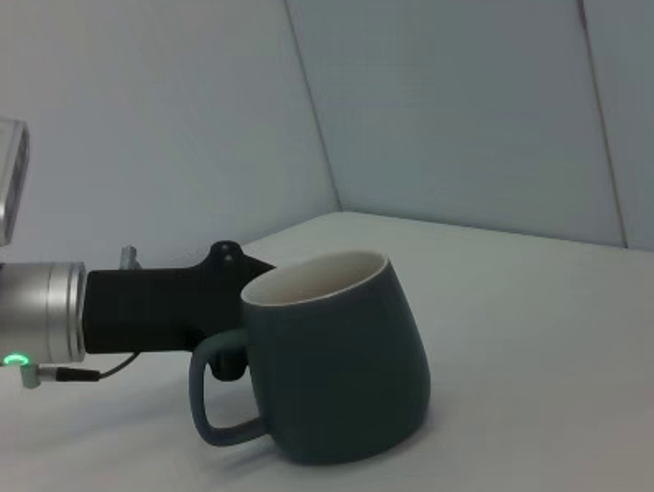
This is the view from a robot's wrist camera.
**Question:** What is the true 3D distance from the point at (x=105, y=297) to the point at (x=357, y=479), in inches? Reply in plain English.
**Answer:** The Euclidean distance from the point at (x=105, y=297) to the point at (x=357, y=479) measures 6.9in.

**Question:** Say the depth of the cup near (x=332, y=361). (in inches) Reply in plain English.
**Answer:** The estimated depth of the cup near (x=332, y=361) from the camera is 19.6in.

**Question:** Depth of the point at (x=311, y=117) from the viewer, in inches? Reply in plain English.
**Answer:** The z-distance from the camera to the point at (x=311, y=117) is 40.6in.

